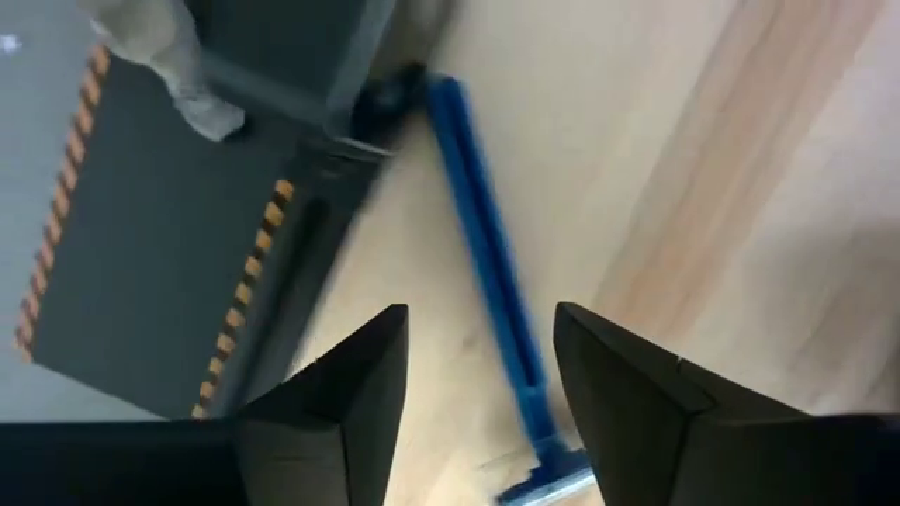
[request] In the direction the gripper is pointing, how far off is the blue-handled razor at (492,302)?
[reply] 13 mm ahead.
